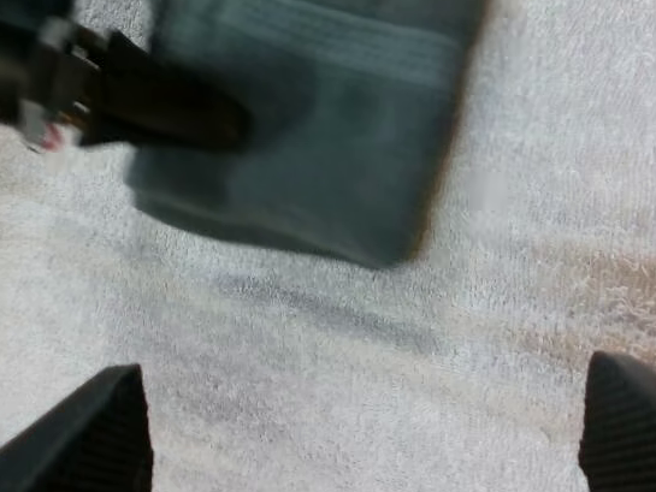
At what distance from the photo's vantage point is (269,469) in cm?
38.4

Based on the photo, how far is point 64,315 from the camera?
465 mm

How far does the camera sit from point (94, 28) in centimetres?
47.7

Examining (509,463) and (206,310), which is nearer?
(509,463)

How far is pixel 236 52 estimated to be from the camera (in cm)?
41.9

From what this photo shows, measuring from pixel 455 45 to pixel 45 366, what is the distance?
0.318 meters

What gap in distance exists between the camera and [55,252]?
1.551 ft

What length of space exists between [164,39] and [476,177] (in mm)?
217

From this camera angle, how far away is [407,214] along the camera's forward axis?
0.361 meters

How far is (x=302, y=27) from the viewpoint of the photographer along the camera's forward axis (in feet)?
1.315

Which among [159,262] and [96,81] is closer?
[96,81]

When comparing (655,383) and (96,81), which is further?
(96,81)

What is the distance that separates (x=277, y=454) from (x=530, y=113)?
0.212 m

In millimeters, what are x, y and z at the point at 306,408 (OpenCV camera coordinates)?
(-11, 83, 377)

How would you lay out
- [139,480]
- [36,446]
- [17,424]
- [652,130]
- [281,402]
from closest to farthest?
1. [36,446]
2. [139,480]
3. [652,130]
4. [281,402]
5. [17,424]

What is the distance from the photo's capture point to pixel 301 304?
1.259 ft

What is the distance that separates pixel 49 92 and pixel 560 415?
0.850ft

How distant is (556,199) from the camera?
0.328 m

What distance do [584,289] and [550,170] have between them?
5.5cm

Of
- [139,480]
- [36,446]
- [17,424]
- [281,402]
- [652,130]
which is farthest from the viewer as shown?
[17,424]

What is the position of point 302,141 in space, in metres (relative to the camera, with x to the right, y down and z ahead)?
(-0.014, -0.056, 0.392)

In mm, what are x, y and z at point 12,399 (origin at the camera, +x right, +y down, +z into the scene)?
(-205, 100, 480)

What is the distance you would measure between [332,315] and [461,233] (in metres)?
0.078
